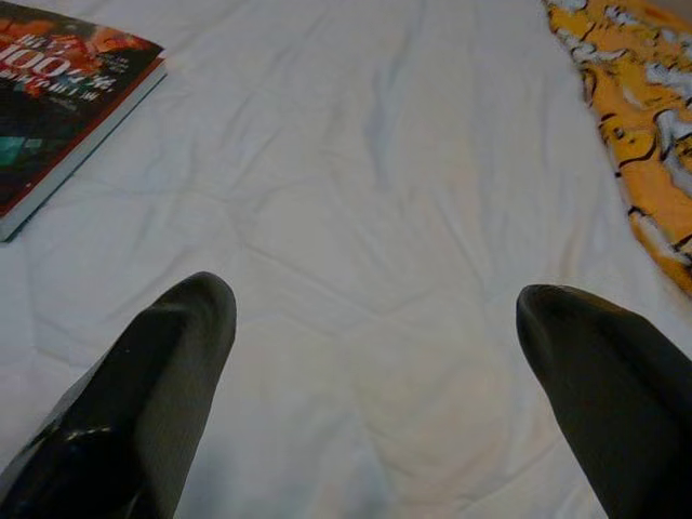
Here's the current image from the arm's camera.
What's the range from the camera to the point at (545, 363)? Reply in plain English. 9.3 centimeters or so.
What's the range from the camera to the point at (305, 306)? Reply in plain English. 25.7 centimeters or so.
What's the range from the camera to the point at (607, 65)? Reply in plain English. 65.8 centimeters or so.
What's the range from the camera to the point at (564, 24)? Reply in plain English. 77.8 centimeters or so.
